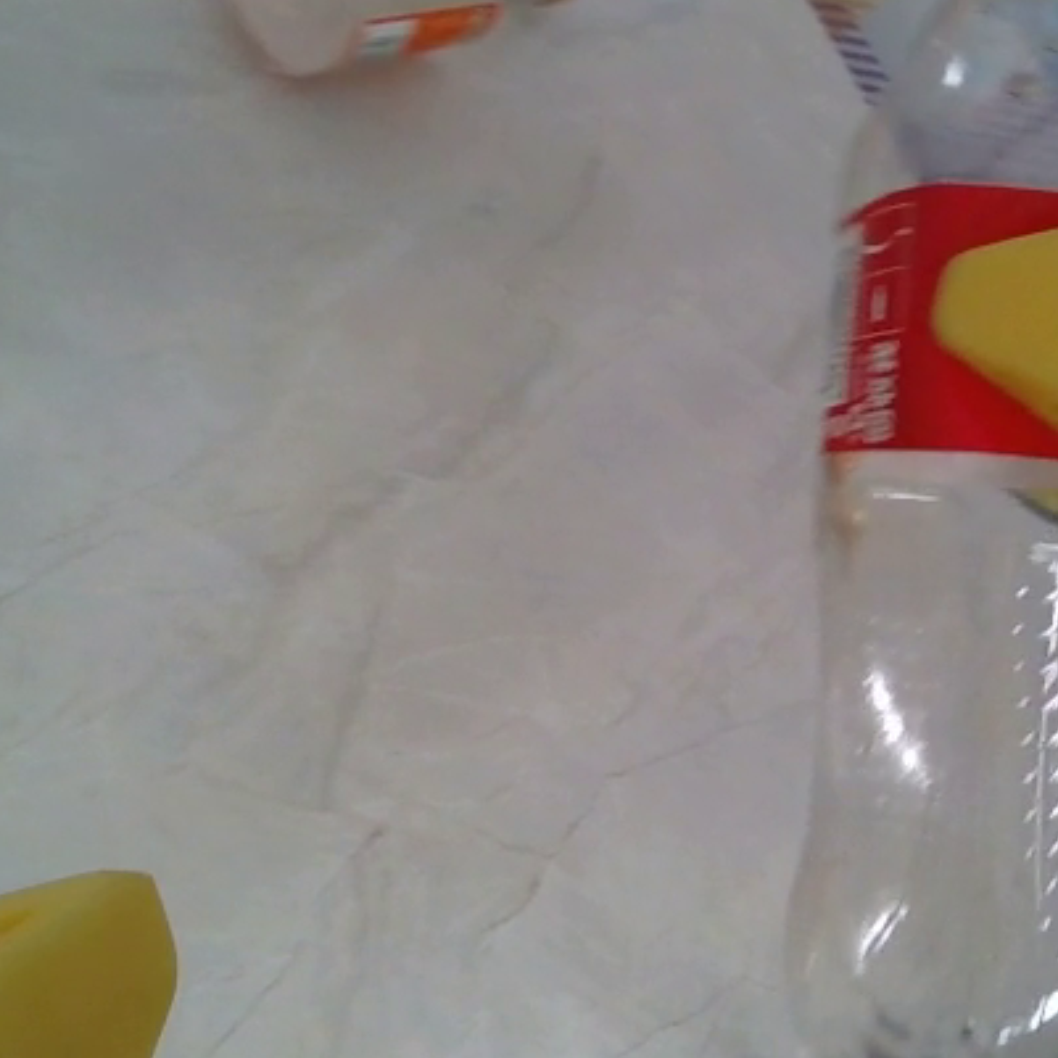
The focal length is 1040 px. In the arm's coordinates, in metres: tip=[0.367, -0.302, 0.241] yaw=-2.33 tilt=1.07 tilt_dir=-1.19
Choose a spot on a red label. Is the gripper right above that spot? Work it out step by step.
Red label: pixel (901, 397)
Where the gripper would land: (130, 1009)
Gap right in the image ≈ 0.058 m
Gap up in the image ≈ 0.090 m
Image right, in the arm's axes = (cos(yaw), sin(yaw)) = (cos(-2.33), sin(-2.33)) = (-0.688, -0.725)
Image up, in the arm's axes = (-sin(yaw), cos(yaw)) = (0.725, -0.688)
Move = gap right × image right + gap up × image up = 0.058 × (-0.688, -0.725) + 0.090 × (0.725, -0.688) = (0.025, -0.104) m
Goal = tip + move = (0.367, -0.302) + (0.025, -0.104) = (0.392, -0.406) m
Length of the move = √(0.025² + (-0.104)²) = 0.107 m
Lined up (within 0.02 m)? 0.107 ≥ 0.02, so no
